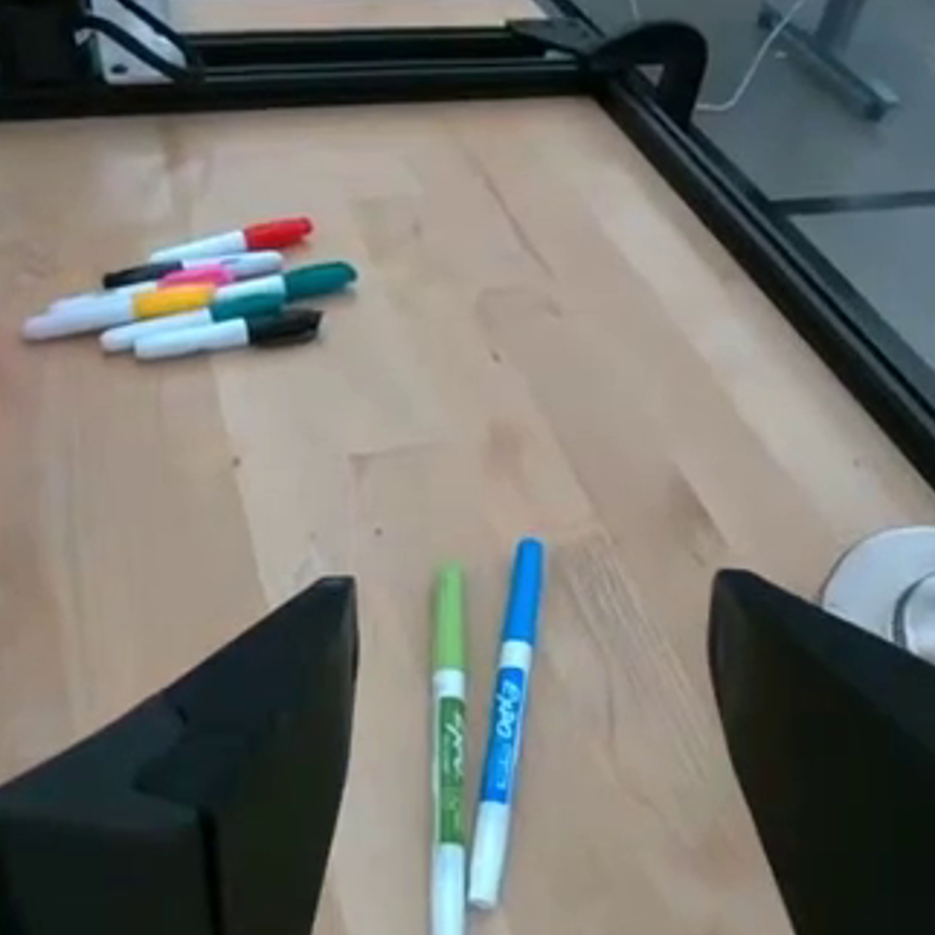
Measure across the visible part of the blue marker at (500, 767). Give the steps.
Real size ≈ 12.8 cm
Opposite edges: (481, 907), (533, 539)
Size in pixels = √((533 - 481)² + (907 - 539)²) = 372 px
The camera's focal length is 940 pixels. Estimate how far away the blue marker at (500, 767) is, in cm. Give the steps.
Distance = focal length × real size / size in pixels = 940 × 12.8 / 372 = 32.3 cm
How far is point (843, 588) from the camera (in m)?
0.32
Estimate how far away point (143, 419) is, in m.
0.39
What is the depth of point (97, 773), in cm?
6.1
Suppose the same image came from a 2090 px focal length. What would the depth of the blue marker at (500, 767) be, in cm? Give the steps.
Distance = focal length × real size / size in pixels = 2090 × 12.8 / 372 = 71.9 cm
